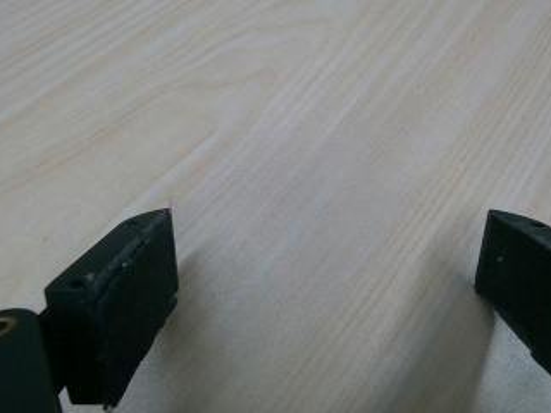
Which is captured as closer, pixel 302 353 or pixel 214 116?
pixel 302 353

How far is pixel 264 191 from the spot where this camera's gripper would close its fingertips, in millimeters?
23

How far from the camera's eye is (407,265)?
4.09 inches

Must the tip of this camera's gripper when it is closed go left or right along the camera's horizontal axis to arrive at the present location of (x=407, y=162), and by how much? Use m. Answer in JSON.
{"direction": "right", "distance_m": 0.028}

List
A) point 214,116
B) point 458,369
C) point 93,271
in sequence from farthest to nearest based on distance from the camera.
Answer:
point 214,116 → point 458,369 → point 93,271

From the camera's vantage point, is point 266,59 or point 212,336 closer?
point 212,336

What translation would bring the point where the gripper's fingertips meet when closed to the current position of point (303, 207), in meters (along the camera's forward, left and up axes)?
(0.001, 0.007, 0.007)

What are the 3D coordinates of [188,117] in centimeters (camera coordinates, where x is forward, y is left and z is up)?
(13.3, 3.0, 3.1)

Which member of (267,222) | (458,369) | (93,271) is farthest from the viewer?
(267,222)

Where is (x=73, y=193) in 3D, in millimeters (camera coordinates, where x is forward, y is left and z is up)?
(120, 63, 4)

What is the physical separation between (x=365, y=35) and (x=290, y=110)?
0.050m

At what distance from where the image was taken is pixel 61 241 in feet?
0.370

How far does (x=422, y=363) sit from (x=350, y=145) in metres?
0.069

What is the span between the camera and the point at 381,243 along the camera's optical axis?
0.108 metres

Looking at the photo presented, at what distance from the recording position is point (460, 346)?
0.306ft

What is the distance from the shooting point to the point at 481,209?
0.364 ft

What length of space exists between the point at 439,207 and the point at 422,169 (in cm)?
1.4

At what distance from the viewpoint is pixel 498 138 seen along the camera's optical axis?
0.402 feet

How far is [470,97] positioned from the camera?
13.2cm

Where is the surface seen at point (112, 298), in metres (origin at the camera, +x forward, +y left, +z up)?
(0.065, 0.028, -0.016)

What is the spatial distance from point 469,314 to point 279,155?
7.3 centimetres

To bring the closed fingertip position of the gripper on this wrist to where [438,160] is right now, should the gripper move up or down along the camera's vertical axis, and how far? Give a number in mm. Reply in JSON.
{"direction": "up", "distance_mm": 22}

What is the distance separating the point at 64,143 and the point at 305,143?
82mm

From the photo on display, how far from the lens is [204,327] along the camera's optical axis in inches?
3.90

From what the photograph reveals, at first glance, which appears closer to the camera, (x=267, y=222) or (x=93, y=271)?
(x=93, y=271)

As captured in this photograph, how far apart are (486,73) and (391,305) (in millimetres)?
99

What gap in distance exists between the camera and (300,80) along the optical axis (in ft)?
0.455
